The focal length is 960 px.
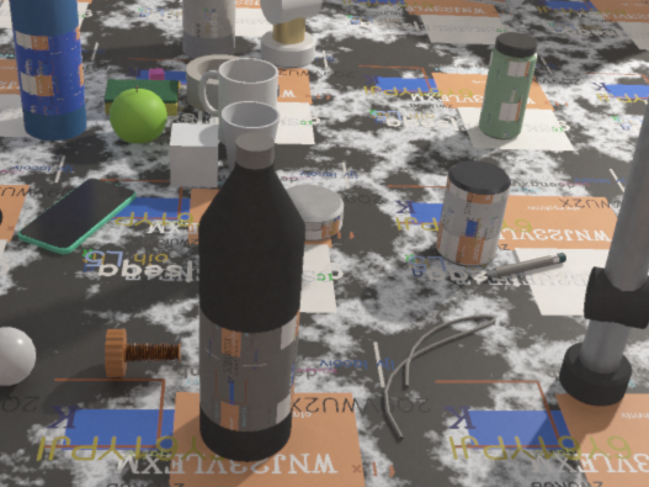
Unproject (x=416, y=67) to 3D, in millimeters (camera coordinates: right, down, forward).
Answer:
(157, -299, 1638)

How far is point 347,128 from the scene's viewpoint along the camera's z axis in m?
1.437

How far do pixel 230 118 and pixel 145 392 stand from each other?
1.538 feet

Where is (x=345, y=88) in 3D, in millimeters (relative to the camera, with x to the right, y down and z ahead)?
(34, -250, 1552)

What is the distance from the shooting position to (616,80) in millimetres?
1648

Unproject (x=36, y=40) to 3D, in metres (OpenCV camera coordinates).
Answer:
(-0.379, -0.267, 1.262)

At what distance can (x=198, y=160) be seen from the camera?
1.251 metres

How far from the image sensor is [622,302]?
2.999ft

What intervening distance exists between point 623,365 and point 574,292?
170mm

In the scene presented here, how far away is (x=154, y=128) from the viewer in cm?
132.5

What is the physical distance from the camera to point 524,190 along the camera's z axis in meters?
1.325

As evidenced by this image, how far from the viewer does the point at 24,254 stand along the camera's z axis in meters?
1.122

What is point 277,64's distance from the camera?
159.5 centimetres

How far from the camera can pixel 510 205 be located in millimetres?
1290

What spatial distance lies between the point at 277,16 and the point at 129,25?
309 millimetres
